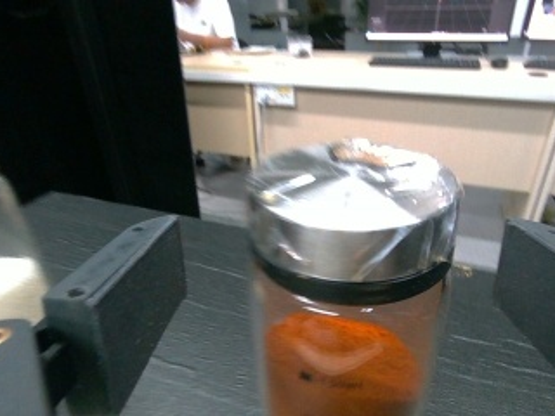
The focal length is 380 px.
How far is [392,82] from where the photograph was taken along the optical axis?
1455 millimetres

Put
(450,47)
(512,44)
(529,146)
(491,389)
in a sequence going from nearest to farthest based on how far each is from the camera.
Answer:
(491,389)
(529,146)
(512,44)
(450,47)

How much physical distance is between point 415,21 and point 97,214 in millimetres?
1617

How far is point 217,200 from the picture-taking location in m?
2.193

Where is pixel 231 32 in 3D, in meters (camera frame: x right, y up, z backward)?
(-0.286, 1.113, -2.405)

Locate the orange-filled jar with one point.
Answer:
(352, 286)

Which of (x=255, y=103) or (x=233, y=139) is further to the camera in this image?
(x=233, y=139)

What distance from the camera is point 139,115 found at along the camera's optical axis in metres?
1.216

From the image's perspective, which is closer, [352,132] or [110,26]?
[110,26]

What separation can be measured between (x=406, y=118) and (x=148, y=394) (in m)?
1.419

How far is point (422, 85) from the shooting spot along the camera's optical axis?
4.663ft

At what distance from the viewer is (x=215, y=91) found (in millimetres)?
1800

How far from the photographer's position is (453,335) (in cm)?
47.0

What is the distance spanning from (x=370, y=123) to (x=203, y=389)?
4.562ft

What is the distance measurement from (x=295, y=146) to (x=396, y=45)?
0.714 meters

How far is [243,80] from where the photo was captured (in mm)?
1690

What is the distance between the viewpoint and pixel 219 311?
0.528 m

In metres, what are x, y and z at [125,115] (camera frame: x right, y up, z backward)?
(-0.470, 0.290, -1.212)
